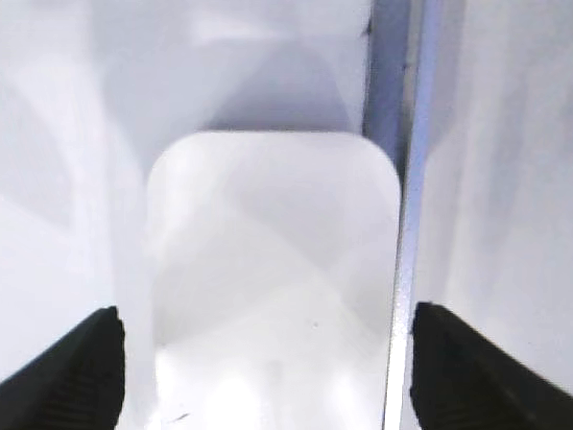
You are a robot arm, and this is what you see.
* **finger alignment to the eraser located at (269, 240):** 0cm to the right, 2cm up
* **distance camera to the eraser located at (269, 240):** 13cm
